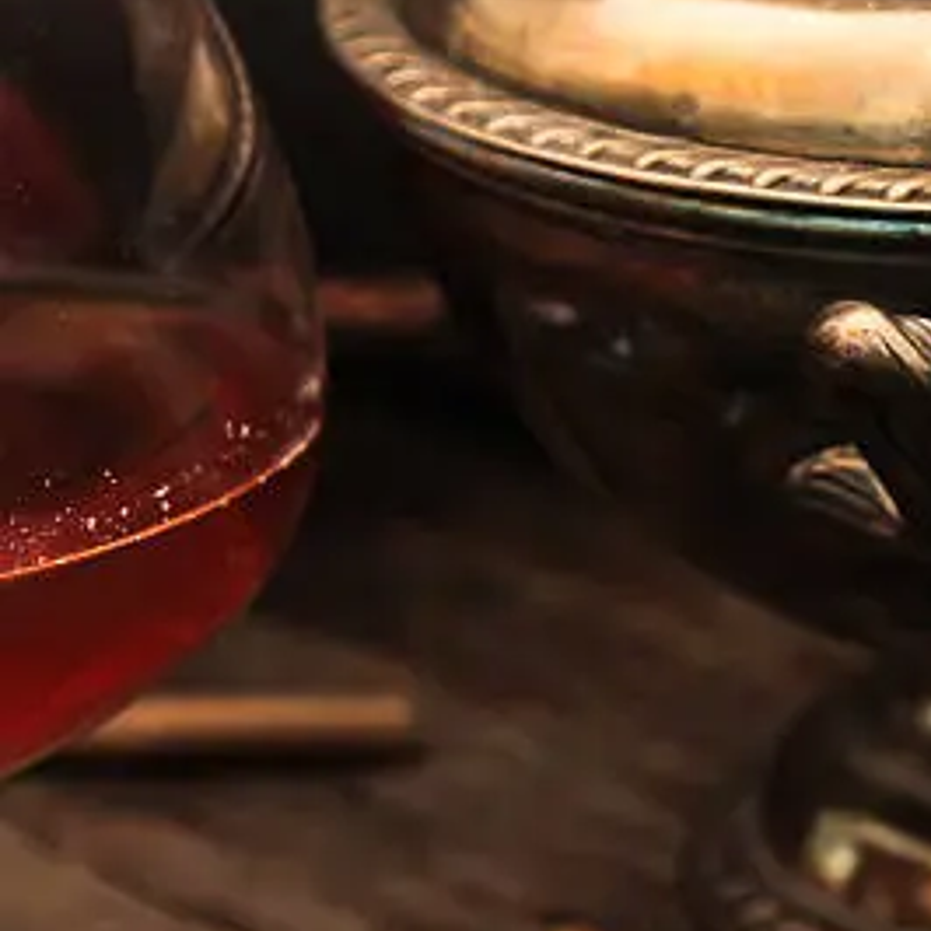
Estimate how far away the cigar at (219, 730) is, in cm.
82.5
